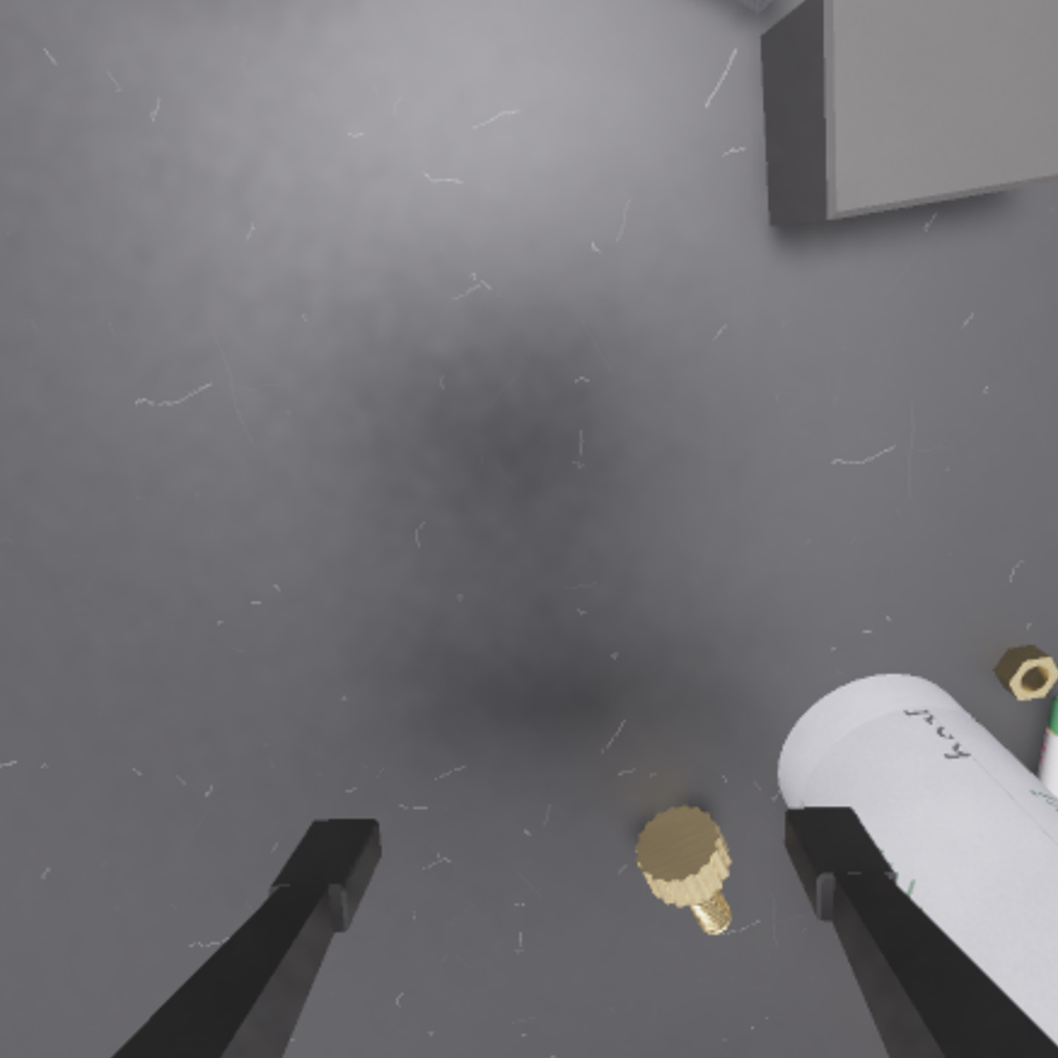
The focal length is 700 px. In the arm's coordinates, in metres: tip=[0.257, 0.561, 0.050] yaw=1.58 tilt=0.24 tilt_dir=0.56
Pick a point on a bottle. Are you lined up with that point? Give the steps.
Bottle: pixel (1047, 902)
Going straight down, the gripper lands at: (547, 627)
Gap right in the image ≈ 0.084 m
Gap up in the image ≈ -0.025 m
Image right, in the arm's axes = (cos(yaw), sin(yaw)) = (cos(1.58), sin(1.58)) = (-0.009, 1.000)
Image up, in the arm's axes = (-sin(yaw), cos(yaw)) = (-1.000, -0.009)
Move = gap right × image right + gap up × image up = 0.084 × (-0.009, 1.000) + (-0.025) × (-1.000, -0.009) = (0.024, 0.084) m
New position = tip + move = (0.257, 0.561) + (0.024, 0.084) = (0.281, 0.645) m
Length of the move = √(0.024² + 0.084²) = 0.087 m
Lined up (within 0.02 m)? 0.087 ≥ 0.02, so no
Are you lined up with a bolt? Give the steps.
Bolt: pixel (687, 863)
Going straight down, the gripper lands at: (547, 627)
Gap right in the image ≈ 0.031 m
Gap up in the image ≈ -0.062 m
Image right, in the arm's axes = (cos(yaw), sin(yaw)) = (cos(1.58), sin(1.58)) = (-0.009, 1.000)
Image up, in the arm's axes = (-sin(yaw), cos(yaw)) = (-1.000, -0.009)
Move = gap right × image right + gap up × image up = 0.031 × (-0.009, 1.000) + (-0.062) × (-1.000, -0.009) = (0.062, 0.032) m
New position = tip + move = (0.257, 0.561) + (0.062, 0.032) = (0.319, 0.593) m
Length of the move = √(0.062² + 0.032²) = 0.070 m
Lined up (within 0.02 m)? 0.070 ≥ 0.02, so no
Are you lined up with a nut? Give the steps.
Nut: pixel (1032, 677)
Going straight down, the gripper lands at: (547, 627)
Gap right in the image ≈ 0.135 m
Gap up in the image ≈ -0.028 m
Image right, in the arm's axes = (cos(yaw), sin(yaw)) = (cos(1.58), sin(1.58)) = (-0.009, 1.000)
Image up, in the arm's axes = (-sin(yaw), cos(yaw)) = (-1.000, -0.009)
Move = gap right × image right + gap up × image up = 0.135 × (-0.009, 1.000) + (-0.028) × (-1.000, -0.009) = (0.027, 0.135) m
New position = tip + move = (0.257, 0.561) + (0.027, 0.135) = (0.284, 0.696) m
Length of the move = √(0.027² + 0.135²) = 0.138 m
Lined up (within 0.02 m)? 0.138 ≥ 0.02, so no
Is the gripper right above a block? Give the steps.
Block: pixel (940, 83)
Going straight down, the gripper lands at: (547, 627)
Gap right in the image ≈ 0.068 m
Gap up in the image ≈ 0.111 m
Image right, in the arm's axes = (cos(yaw), sin(yaw)) = (cos(1.58), sin(1.58)) = (-0.009, 1.000)
Image up, in the arm's axes = (-sin(yaw), cos(yaw)) = (-1.000, -0.009)
Move = gap right × image right + gap up × image up = 0.068 × (-0.009, 1.000) + 0.111 × (-1.000, -0.009) = (-0.112, 0.067) m
New position = tip + move = (0.257, 0.561) + (-0.112, 0.067) = (0.145, 0.628) m
Length of the move = √((-0.112)² + 0.067²) = 0.131 m
Lined up (within 0.02 m)? 0.131 ≥ 0.02, so no
